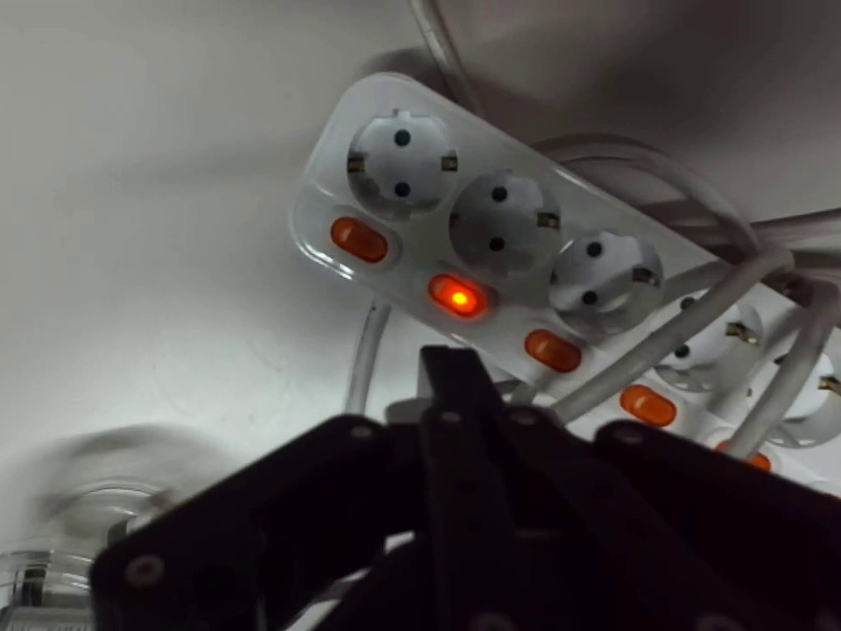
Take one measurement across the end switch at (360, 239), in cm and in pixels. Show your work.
True size ≈ 2.4 cm
Edge pixels: (332, 223), (386, 255)
Size in the image = sqrt((386 - 332)^2 + (255 - 223)^2) = 63 px
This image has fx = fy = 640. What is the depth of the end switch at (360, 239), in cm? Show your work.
Depth = focal length * true size / size in the image = 640 * 2.4 / 63 = 24.4 cm
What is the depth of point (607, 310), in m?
0.249
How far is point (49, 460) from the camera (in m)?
0.306
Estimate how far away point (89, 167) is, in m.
0.282
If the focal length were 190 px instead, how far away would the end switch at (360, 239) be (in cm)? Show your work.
Depth = focal length * true size / size in the image = 190 * 2.4 / 63 = 7.2 cm
